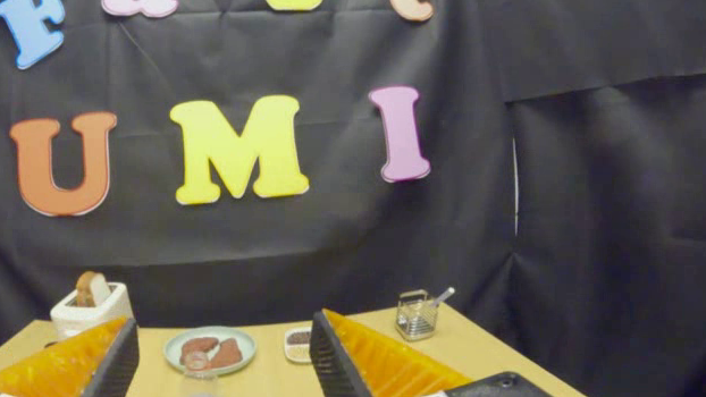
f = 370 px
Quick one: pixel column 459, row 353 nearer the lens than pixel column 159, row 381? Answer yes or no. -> No
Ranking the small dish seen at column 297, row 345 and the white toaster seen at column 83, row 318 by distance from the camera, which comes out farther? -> The small dish
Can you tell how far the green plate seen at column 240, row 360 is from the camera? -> 682 millimetres
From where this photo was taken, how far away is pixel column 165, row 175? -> 837 millimetres
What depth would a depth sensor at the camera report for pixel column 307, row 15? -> 944 millimetres
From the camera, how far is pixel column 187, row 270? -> 865 millimetres
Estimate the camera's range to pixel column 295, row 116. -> 951 millimetres
